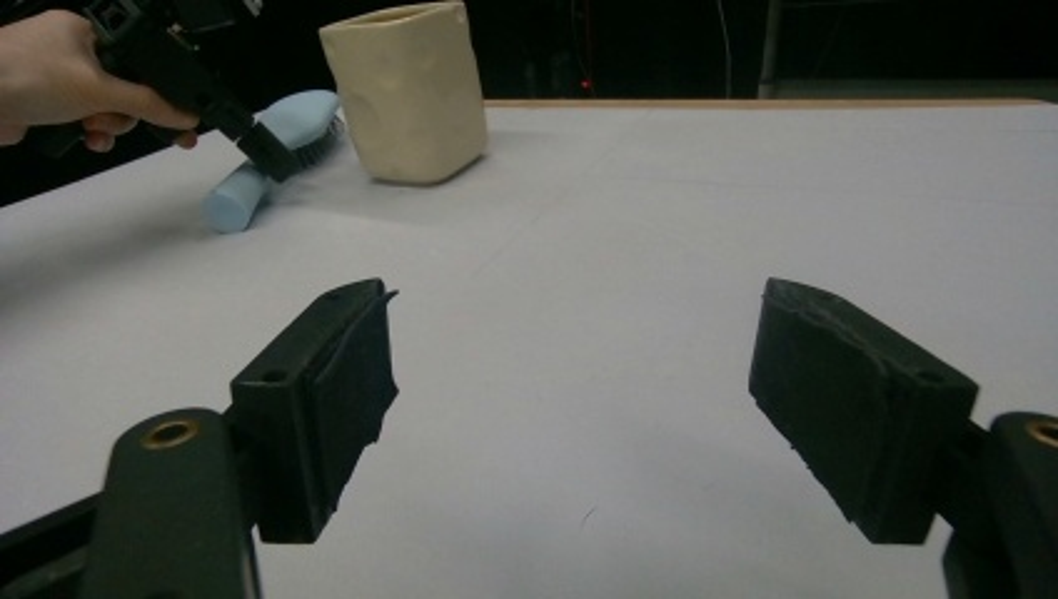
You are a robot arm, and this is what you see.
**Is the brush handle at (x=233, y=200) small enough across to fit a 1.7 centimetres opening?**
no

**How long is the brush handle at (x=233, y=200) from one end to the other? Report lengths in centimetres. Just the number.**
5.3

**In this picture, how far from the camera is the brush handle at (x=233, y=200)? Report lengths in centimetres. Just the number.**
35.9

